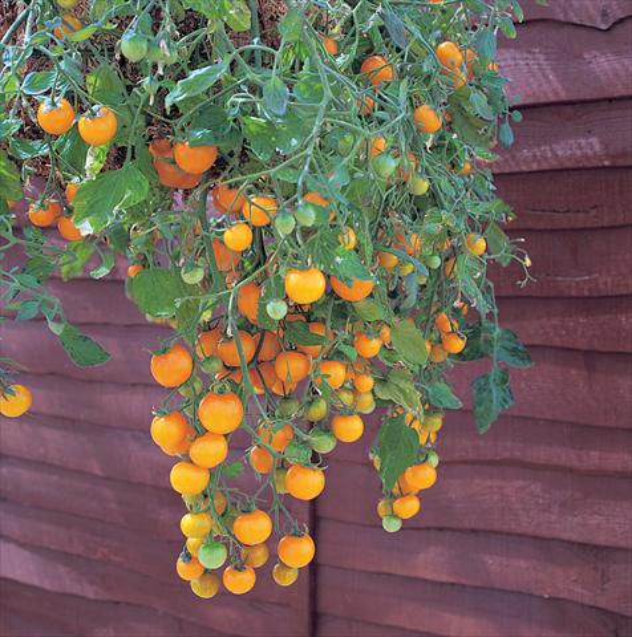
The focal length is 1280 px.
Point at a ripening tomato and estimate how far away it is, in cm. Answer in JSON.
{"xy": [171, 366], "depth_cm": 77.9}
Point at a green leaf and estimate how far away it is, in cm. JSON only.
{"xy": [396, 450], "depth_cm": 84.5}
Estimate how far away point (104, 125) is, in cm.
73.0
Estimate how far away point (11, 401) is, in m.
0.848
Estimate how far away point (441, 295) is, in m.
0.934
